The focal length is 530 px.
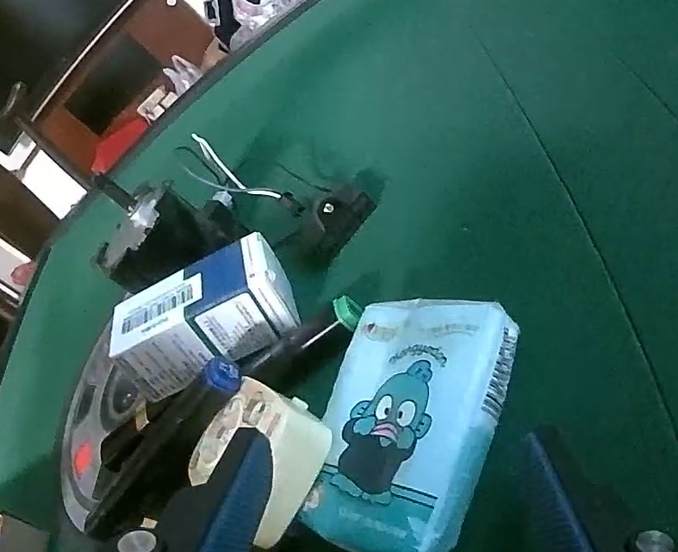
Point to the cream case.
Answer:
(300, 449)

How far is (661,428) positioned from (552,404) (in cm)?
3.1

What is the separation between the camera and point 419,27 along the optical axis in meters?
0.31

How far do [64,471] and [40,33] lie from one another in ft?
7.01

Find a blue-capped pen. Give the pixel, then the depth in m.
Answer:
(180,423), 0.180 m

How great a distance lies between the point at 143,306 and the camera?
21.0 centimetres

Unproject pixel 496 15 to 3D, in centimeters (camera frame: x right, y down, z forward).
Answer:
(8.4, -14.6, 26.0)

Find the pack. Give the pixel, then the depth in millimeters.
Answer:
(421, 431), 132 millimeters

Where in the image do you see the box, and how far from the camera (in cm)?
(206, 328), 19.5 cm

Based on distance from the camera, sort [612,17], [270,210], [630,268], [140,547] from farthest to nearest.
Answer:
[270,210] > [612,17] > [630,268] > [140,547]

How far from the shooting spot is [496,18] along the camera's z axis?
0.26 m

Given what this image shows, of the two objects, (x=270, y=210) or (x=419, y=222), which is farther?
(x=270, y=210)

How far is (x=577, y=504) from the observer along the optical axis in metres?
0.08

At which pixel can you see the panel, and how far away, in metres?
(90, 423), 0.310 metres

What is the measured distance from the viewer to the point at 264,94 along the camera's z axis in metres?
0.42

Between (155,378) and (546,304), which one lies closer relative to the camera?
(546,304)

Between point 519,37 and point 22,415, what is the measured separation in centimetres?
50.6

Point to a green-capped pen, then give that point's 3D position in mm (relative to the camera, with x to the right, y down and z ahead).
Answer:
(309, 336), at (-11, 22, 194)

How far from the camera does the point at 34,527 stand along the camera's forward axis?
0.890ft

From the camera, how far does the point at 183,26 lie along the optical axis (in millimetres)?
1920

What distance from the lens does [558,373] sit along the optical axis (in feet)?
0.44

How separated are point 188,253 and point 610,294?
20.2cm

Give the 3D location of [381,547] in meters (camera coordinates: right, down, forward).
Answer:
(0.009, 0.068, 0.121)
